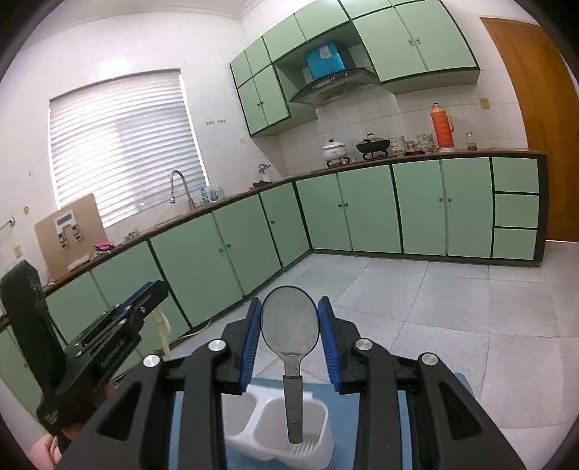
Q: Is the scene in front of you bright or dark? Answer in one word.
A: Bright
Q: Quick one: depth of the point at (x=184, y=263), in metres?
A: around 1.3 m
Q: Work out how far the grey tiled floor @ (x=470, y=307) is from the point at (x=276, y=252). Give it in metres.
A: around 1.5 m
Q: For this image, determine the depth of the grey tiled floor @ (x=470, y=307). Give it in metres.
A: around 0.9 m
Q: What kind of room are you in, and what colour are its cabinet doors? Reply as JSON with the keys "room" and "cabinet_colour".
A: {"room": "kitchen", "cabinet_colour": "green"}
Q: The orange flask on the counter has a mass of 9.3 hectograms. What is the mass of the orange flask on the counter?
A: 9.3 hectograms
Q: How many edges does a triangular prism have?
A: A triangular prism has nine edges.
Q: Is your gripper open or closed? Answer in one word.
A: Open
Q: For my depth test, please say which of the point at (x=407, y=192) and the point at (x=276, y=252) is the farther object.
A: the point at (x=276, y=252)
